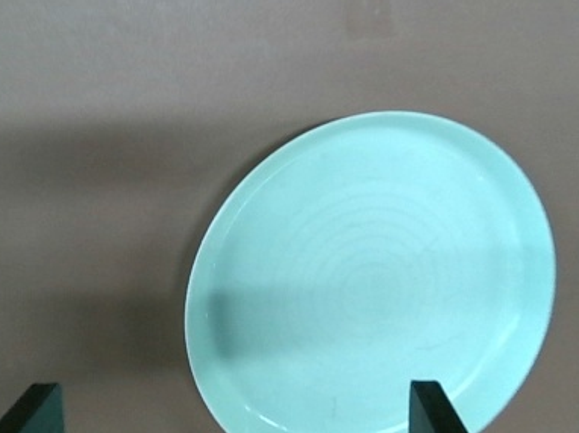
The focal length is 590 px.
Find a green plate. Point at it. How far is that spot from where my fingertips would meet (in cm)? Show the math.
Where the fingertips would meet: pixel (236, 394), depth ~ 16.4 cm
Green plate: pixel (372, 295), depth ~ 28.9 cm
Ahead = object depth - fingertip depth = 28.9 - 16.4 = 12.5 cm
Right of the fingertips ~ 5.9 cm
Down from the fingertips ~ -0.2 cm
Distance = sqrt(ahead**2 + right**2 + down**2) = sqrt(12.5**2 + 5.9**2 + (-0.2)**2) = 13.8 cm
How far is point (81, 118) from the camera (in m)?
0.244
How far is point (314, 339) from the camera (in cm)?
28.6
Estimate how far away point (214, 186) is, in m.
0.262
